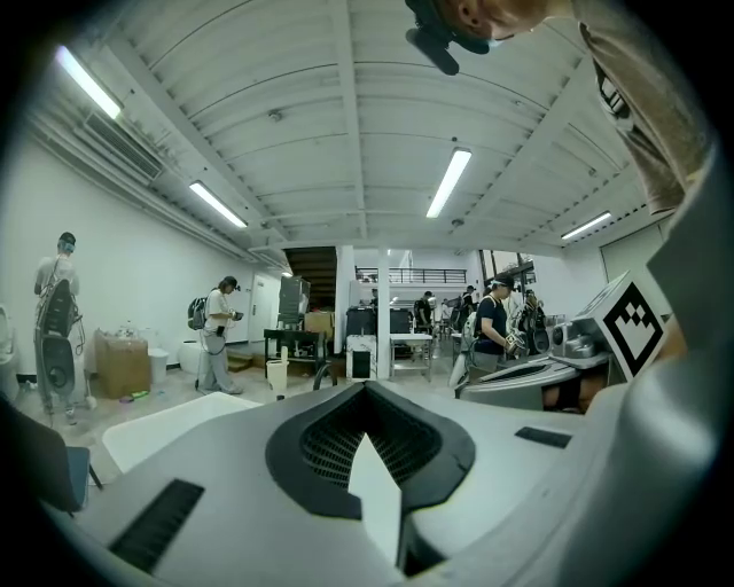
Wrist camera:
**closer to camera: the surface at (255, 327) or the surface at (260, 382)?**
surface at (260, 382)

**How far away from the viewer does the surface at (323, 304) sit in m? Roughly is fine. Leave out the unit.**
5.0

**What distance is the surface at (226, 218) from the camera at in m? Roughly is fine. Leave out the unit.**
2.6

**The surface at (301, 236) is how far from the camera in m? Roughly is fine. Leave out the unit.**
3.5

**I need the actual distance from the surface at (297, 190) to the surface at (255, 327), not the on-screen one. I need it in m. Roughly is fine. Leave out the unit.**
4.0

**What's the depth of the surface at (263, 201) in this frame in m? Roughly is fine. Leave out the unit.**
2.4

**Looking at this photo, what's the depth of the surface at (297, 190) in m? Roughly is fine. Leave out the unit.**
2.2

